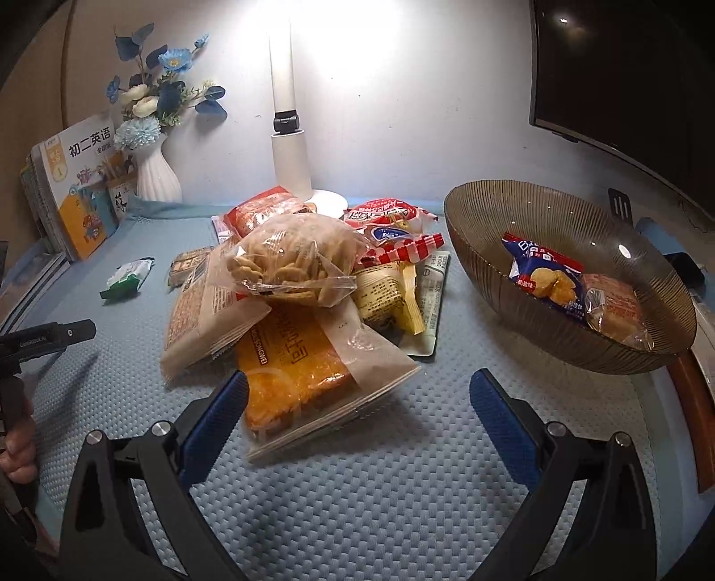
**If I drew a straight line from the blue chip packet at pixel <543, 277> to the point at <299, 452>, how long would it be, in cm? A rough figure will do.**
21 centimeters

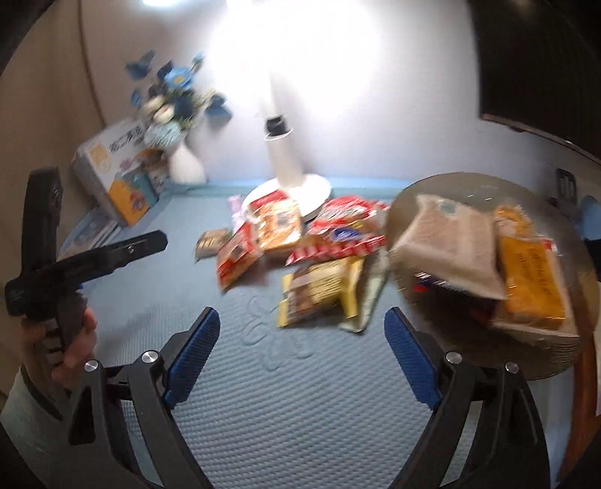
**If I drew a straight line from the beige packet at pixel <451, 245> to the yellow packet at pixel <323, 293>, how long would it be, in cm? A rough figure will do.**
12 centimeters

